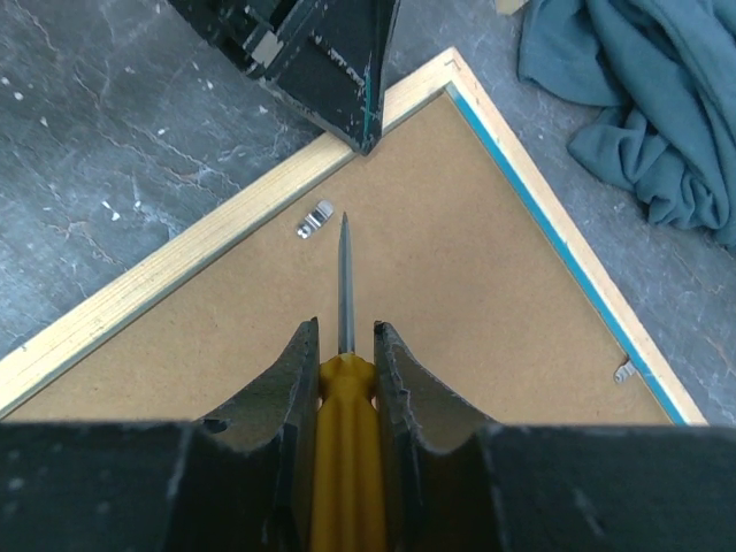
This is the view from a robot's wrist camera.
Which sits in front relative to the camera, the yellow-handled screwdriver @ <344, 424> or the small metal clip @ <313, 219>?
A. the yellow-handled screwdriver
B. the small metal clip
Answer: A
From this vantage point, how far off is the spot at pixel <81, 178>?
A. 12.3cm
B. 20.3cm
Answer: B
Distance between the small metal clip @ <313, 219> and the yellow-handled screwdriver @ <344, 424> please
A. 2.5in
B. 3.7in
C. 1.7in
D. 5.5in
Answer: D
